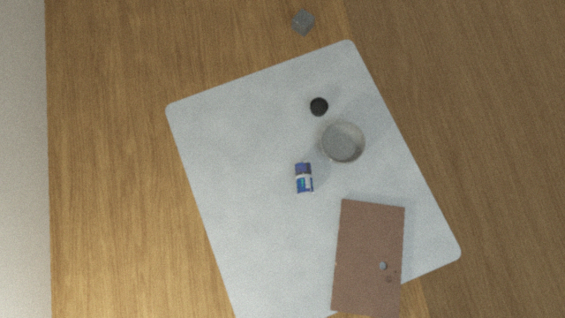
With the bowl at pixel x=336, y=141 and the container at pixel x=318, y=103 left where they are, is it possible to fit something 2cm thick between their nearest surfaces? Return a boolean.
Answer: True
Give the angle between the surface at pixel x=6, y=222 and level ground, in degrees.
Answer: 90 deg.
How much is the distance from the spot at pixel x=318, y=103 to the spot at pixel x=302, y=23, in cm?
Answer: 18cm.
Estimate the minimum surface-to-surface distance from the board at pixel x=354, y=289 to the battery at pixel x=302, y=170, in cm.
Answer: 6cm.
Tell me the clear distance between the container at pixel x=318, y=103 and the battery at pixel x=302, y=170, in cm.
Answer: 11cm.
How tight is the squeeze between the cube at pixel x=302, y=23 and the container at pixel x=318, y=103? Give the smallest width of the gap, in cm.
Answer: 16cm.
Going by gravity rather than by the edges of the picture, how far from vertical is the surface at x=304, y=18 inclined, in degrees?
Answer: 89 deg.
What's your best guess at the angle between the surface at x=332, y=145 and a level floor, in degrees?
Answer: 1 deg.
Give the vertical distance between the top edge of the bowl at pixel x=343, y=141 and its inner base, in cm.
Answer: 3cm.
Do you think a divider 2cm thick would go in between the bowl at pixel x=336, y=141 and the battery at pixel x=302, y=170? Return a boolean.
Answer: True
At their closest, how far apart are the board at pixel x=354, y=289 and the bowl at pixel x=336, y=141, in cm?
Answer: 7cm.
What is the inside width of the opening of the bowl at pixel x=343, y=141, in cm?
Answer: 9cm.
